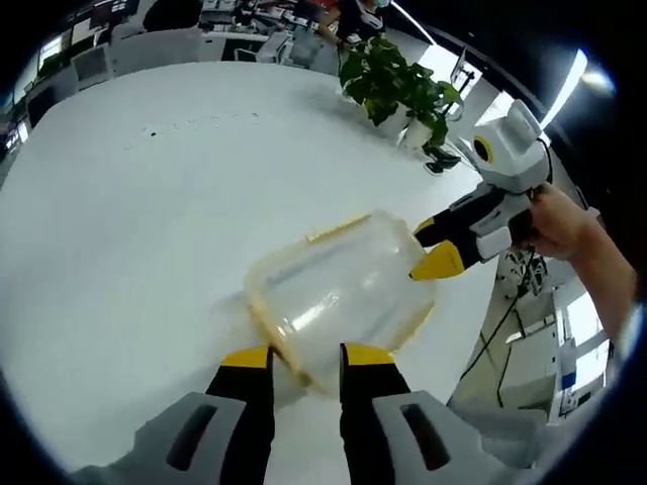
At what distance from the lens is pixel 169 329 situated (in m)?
0.14

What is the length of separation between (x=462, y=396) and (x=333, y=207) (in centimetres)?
184.1

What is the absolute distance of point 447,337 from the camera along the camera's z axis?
0.27 meters

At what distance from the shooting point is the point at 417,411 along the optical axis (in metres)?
0.05

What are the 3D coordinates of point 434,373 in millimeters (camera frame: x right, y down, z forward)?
(158, 176, 224)

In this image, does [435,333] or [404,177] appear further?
[404,177]

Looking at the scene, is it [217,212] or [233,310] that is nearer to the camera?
[233,310]

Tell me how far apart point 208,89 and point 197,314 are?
0.51 meters

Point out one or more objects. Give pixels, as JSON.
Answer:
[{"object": "lidded clear container", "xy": [339, 294]}]

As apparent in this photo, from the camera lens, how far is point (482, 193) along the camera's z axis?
0.18 meters

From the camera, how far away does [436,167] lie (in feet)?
1.97

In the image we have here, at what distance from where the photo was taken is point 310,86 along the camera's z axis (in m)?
0.59

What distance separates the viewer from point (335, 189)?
1.054 ft

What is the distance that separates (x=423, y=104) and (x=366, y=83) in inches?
6.72

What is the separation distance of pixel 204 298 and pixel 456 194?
723 millimetres

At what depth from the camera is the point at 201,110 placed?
307 mm

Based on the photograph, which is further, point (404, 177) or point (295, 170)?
point (404, 177)

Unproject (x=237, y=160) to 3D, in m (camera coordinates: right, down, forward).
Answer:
(-0.116, -0.121, 0.273)
